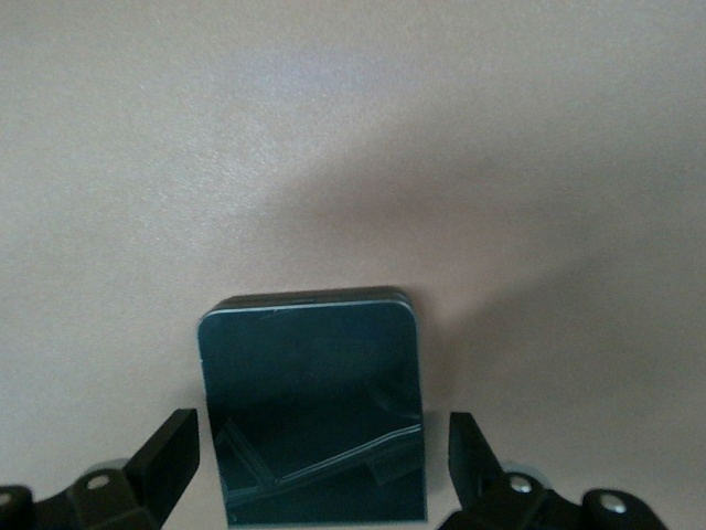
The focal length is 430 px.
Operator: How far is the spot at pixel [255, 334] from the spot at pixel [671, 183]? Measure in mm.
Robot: Straight line: 144 mm.
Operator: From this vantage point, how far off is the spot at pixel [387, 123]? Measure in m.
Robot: 0.139 m, roughly.
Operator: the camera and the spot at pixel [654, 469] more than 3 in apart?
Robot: Yes
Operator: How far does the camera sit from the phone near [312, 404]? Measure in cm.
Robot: Close to 14.2 cm.
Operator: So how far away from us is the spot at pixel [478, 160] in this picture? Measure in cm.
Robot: Close to 14.0 cm.
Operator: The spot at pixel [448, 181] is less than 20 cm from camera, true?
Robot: Yes
